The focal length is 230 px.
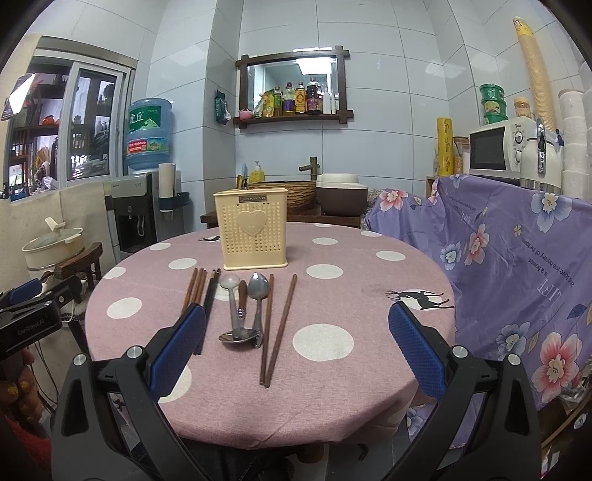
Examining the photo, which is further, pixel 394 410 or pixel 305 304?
pixel 305 304

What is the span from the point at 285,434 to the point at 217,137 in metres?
1.369

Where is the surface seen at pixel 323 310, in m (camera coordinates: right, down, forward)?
(0.039, 0.101, 0.308)

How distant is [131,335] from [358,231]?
67.9cm

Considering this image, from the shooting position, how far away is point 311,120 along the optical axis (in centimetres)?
128.4

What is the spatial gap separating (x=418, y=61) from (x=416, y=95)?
291mm

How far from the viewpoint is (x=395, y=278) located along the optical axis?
15.48 inches

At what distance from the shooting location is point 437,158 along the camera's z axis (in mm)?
1190

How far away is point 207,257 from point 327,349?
38.4 centimetres

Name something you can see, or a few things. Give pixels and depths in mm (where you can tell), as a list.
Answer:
- cream perforated utensil holder (254, 229): 430 mm
- microwave (500, 152)
- round pink polka-dot table (370, 322): 274 mm
- purple floral cloth (518, 266)

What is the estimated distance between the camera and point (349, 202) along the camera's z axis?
0.935 metres

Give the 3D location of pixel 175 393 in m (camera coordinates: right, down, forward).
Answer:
(-0.114, 0.147, 0.156)

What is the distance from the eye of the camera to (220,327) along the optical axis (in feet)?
0.880

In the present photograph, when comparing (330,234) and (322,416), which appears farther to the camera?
(330,234)

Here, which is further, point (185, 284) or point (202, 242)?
point (202, 242)

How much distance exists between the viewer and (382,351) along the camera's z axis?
21.9 cm

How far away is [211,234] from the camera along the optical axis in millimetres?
727

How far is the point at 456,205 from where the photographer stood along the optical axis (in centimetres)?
87.7
